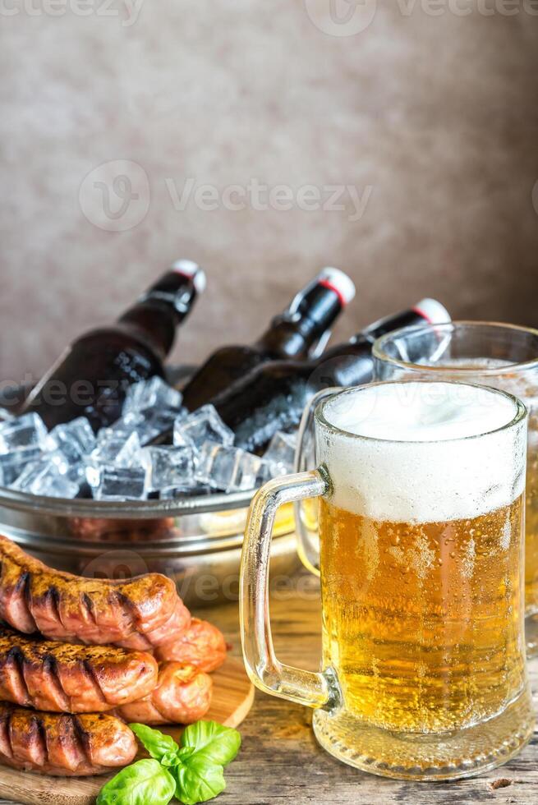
What is the depth value of the beer mug handle at pixel column 260, row 600? Reply in plain English.
It's roughly 62.0 centimeters from the lens.
Say how far the beer mug handle at pixel column 260, row 600 is from the dark beer bottle at pixel column 305, row 379. Reply in plain English.
roughly 26.7 centimeters
what depth is the grilled sausage at pixel column 172, row 697 at
Reply in plain English.
64.5 centimeters.
Which is the more faraway one, the dark beer bottle at pixel column 305, row 379 or the spot at column 447, row 537? Reply in plain English.
The dark beer bottle at pixel column 305, row 379 is the farther one.
Figure out whether the spot at column 432, row 336 or the spot at column 337, row 668 is nearer the camera. Reply in plain English.
It's the spot at column 337, row 668.
